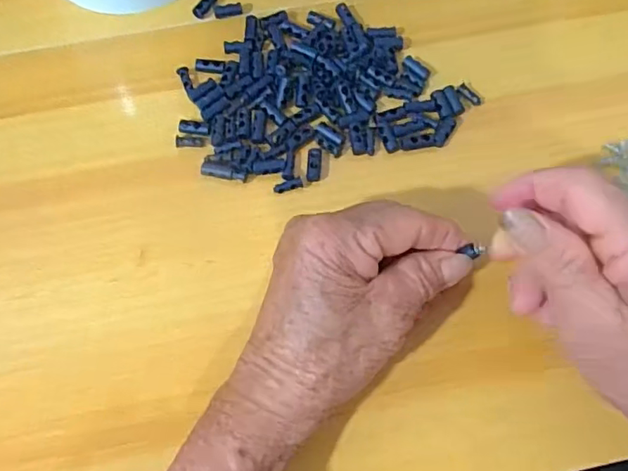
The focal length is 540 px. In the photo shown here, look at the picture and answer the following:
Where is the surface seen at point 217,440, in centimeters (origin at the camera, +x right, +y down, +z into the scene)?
(-3.8, 7.9, 21.4)

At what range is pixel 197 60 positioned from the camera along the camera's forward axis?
12.50 inches

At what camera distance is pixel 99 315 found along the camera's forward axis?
279 millimetres

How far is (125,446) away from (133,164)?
147 millimetres

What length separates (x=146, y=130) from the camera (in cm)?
30.6

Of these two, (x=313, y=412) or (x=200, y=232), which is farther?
(x=200, y=232)

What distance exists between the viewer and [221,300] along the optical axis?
0.285 m

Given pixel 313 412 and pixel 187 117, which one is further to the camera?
pixel 187 117

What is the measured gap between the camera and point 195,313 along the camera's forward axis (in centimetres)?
28.4

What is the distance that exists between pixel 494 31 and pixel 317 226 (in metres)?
0.199

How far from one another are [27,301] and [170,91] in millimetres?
140

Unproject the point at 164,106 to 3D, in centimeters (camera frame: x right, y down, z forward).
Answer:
(-8.8, -7.6, 31.0)

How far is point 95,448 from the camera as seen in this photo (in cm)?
25.7

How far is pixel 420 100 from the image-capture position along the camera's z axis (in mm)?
317

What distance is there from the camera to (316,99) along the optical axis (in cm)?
31.2

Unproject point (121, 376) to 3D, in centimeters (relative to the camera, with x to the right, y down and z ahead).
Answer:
(-9.6, 7.0, 27.0)

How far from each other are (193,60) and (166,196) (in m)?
0.087

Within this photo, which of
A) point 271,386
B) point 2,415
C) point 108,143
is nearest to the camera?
point 271,386

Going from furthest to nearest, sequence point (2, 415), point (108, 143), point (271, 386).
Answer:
point (108, 143) → point (2, 415) → point (271, 386)

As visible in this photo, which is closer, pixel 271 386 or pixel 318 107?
pixel 271 386

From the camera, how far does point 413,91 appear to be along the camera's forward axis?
1.050 feet

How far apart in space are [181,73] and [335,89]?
9.3 cm

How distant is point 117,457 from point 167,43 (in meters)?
0.229
